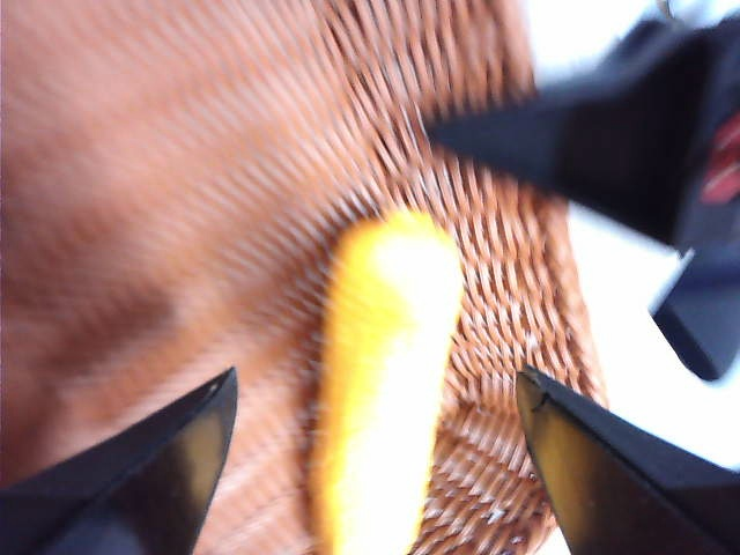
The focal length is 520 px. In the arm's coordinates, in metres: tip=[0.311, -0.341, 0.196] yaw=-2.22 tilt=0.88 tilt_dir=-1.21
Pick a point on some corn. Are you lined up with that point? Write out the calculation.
Corn: at (382, 383)
Going straight down, the gripper lands at: (261, 415)
Gap right in the image ≈ 0.029 m
Gap up in the image ≈ 0.008 m
Image right, in the arm's axes = (cos(yaw), sin(yaw)) = (cos(-2.22), sin(-2.22)) = (-0.605, -0.797)
Image up, in the arm's axes = (-sin(yaw), cos(yaw)) = (0.797, -0.605)
Move = gap right × image right + gap up × image up = 0.029 × (-0.605, -0.797) + 0.008 × (0.797, -0.605) = (-0.011, -0.028) m
Goal = tip + move = (0.311, -0.341) + (-0.011, -0.028) = (0.300, -0.369) m
Distance to move = √((-0.011)² + (-0.028)²) = 0.030 m
Lined up (within 0.02 m)? 0.030 ≥ 0.02, so no
